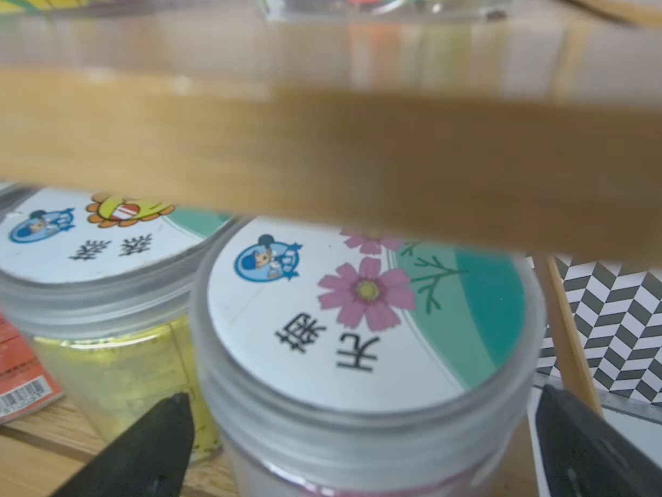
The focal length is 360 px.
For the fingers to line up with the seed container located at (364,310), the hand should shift 0.4 centimeters to the right.
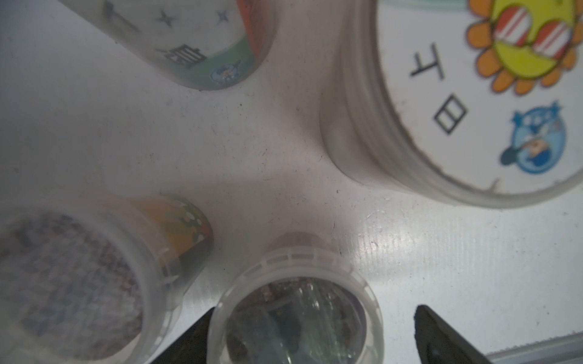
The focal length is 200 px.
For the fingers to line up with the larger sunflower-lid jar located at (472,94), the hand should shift 3.8 centimeters to the right.
